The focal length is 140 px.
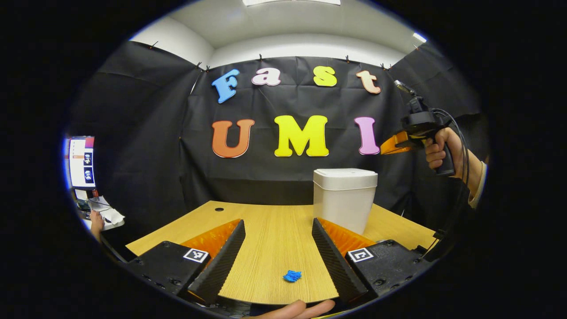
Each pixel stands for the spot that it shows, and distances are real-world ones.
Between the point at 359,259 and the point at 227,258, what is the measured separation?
99 mm

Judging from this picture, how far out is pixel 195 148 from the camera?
82.8 cm

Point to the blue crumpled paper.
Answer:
(292, 276)

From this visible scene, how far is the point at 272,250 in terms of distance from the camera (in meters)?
0.35

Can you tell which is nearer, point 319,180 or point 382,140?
point 319,180

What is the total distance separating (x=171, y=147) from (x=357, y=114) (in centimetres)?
131.6

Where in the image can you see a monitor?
(80,161)

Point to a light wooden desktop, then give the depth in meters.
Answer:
(274, 230), 0.494 meters

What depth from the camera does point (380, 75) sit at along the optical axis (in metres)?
0.79

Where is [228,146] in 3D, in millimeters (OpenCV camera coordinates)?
(-338, -121, 854)

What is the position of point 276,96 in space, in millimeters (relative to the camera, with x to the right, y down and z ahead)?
(-31, -515, 858)

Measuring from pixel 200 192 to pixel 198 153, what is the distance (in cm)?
30.1

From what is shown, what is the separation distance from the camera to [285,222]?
0.57 metres

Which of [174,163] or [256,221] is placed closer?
[256,221]

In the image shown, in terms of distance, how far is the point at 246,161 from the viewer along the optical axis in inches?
33.29

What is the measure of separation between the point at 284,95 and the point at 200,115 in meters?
0.60

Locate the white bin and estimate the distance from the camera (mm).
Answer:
(345,199), 346 mm

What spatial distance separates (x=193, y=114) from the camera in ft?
2.71

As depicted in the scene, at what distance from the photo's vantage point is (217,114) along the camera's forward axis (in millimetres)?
856

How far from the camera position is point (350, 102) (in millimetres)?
857

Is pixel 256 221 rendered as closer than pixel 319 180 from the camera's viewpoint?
No
